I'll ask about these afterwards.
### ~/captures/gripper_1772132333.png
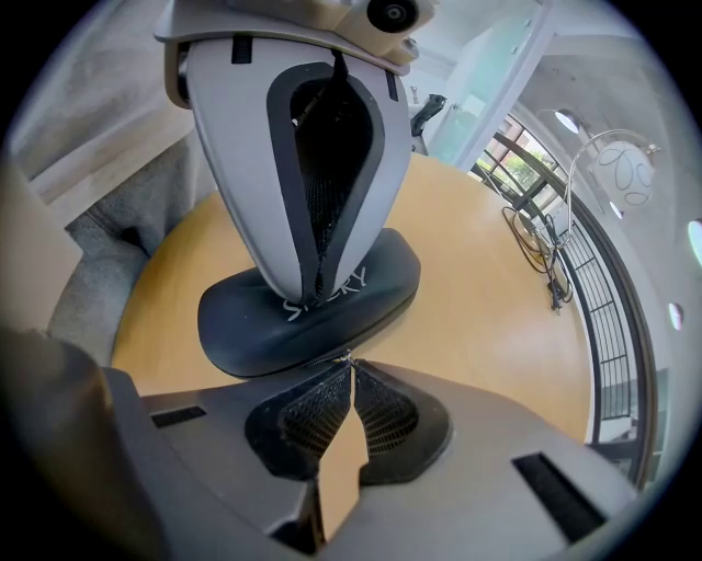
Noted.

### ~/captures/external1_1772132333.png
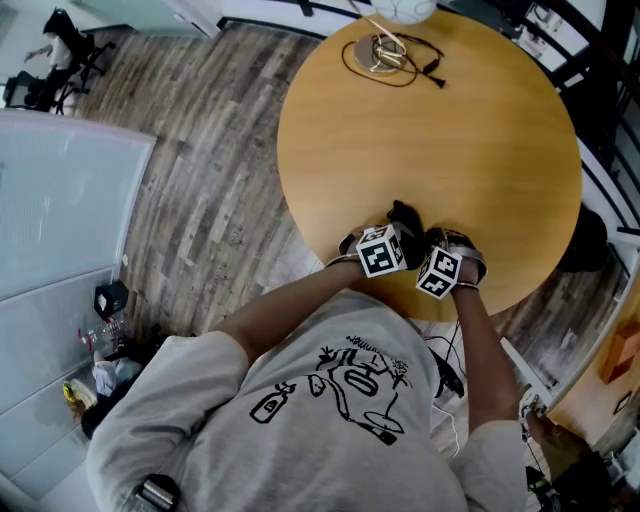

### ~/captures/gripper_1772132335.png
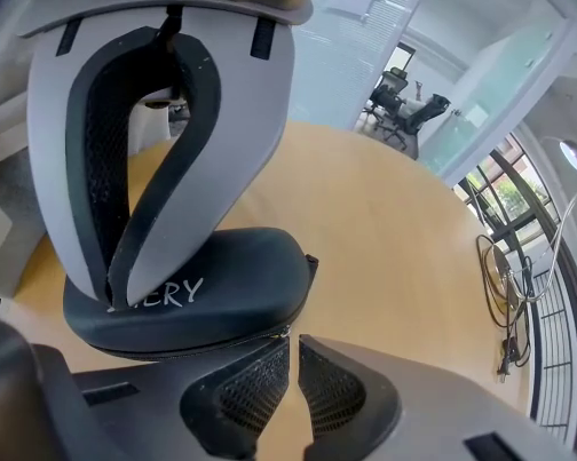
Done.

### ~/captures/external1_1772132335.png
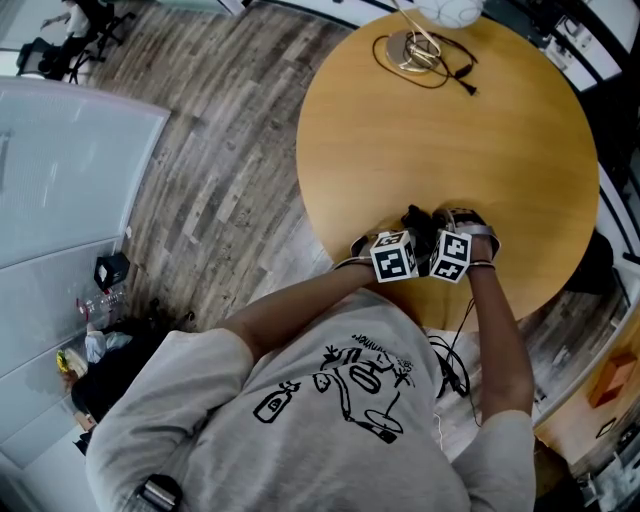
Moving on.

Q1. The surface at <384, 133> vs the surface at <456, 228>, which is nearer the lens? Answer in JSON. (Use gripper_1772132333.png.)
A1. {"answer": "surface at <384, 133>"}

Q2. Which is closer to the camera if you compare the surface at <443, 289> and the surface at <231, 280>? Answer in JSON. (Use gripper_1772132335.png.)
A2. {"answer": "surface at <231, 280>"}

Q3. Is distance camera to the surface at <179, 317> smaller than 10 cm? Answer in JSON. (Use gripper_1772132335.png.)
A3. {"answer": true}

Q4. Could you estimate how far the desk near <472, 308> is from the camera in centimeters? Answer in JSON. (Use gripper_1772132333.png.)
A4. {"answer_cm": 16.6}

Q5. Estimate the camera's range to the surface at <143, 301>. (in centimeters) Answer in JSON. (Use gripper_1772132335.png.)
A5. {"answer_cm": 5.8}

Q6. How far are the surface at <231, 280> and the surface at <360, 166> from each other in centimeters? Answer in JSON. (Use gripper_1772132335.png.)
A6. {"answer_cm": 26.2}

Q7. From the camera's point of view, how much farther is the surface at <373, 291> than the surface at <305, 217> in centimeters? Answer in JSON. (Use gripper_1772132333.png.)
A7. {"answer_cm": 2.6}

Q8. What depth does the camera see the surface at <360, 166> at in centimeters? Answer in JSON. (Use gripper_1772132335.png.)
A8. {"answer_cm": 25.9}

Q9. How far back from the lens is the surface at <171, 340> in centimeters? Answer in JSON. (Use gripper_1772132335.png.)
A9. {"answer_cm": 6.2}

